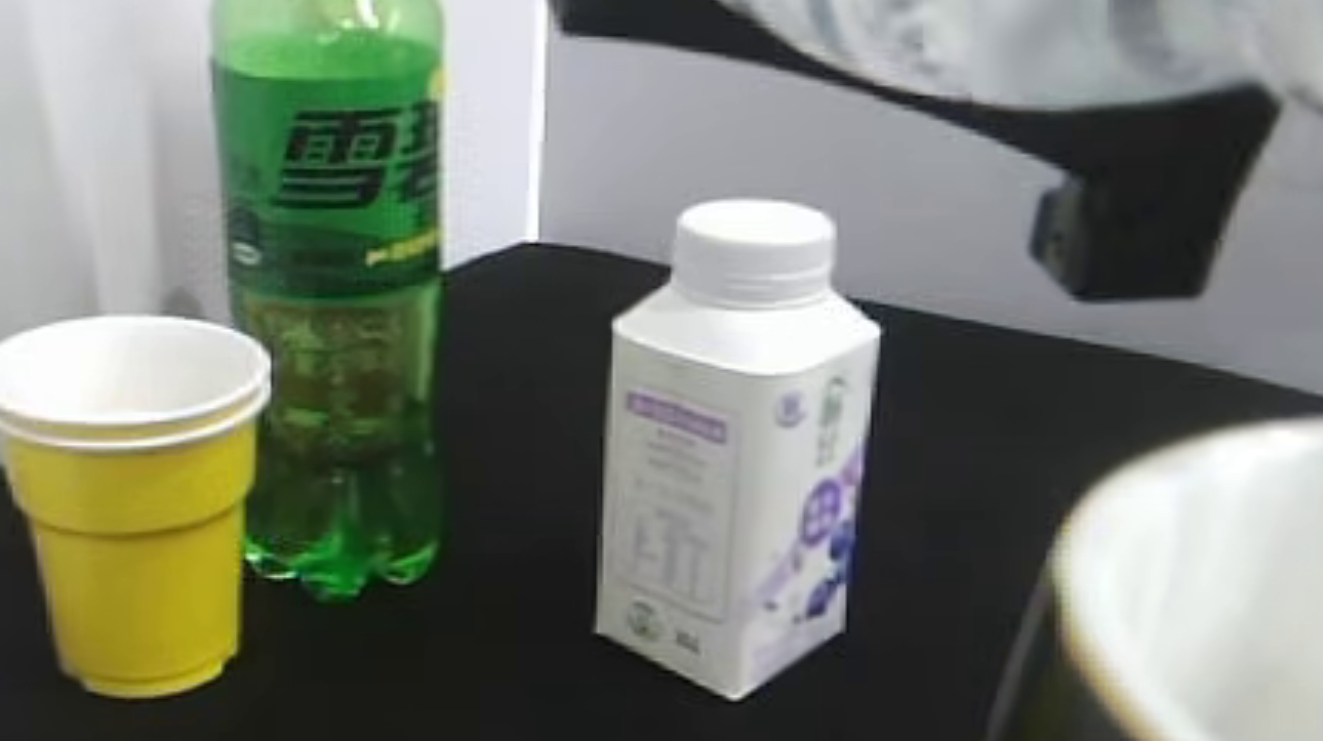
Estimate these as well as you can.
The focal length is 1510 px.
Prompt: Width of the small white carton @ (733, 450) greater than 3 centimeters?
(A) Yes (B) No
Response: (A) Yes

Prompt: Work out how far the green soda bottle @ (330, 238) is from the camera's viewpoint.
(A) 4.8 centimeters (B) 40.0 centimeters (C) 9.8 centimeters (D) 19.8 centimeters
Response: (B) 40.0 centimeters

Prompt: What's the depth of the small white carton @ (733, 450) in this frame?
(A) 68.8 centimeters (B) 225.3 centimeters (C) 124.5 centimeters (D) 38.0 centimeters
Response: (D) 38.0 centimeters

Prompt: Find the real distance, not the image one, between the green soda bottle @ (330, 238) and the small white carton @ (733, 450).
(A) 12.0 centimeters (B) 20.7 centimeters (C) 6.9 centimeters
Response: (A) 12.0 centimeters

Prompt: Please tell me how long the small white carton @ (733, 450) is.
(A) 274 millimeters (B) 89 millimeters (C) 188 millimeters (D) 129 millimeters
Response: (D) 129 millimeters

